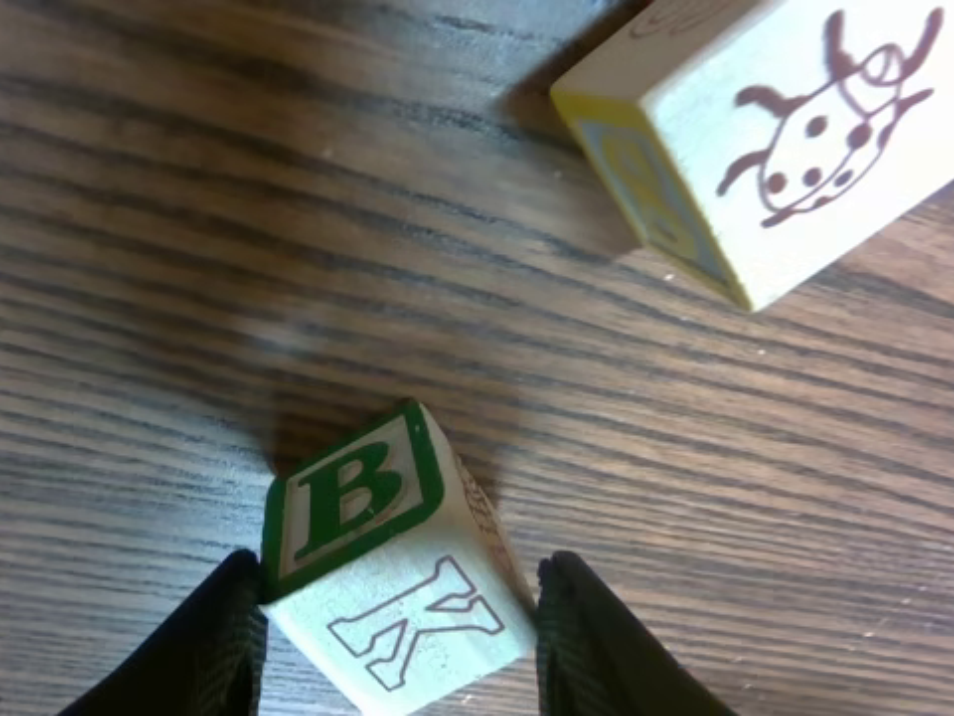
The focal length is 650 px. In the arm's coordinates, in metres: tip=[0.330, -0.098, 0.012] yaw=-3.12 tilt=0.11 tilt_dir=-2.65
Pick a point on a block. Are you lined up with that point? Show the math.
Block: pixel (778, 118)
Spot straight below the gripper: (387, 588)
Offset right in the image ≈ 0.037 m
Offset up in the image ≈ 0.066 m
Image right, in the arm's axes = (cos(yaw), sin(yaw)) = (cos(-3.12), sin(-3.12)) = (-1.000, -0.022)
Image up, in the arm's axes = (-sin(yaw), cos(yaw)) = (0.022, -1.000)
Move = offset right × image right + offset up × image up = 0.037 × (-1.000, -0.022) + 0.066 × (0.022, -1.000) = (-0.036, -0.067) m
Goal = tip + move = (0.330, -0.098) + (-0.036, -0.067) = (0.294, -0.165) m
Distance to move = √((-0.036)² + (-0.067)²) = 0.076 m
Lined up (within 0.02 m)? 0.076 ≥ 0.02, so no
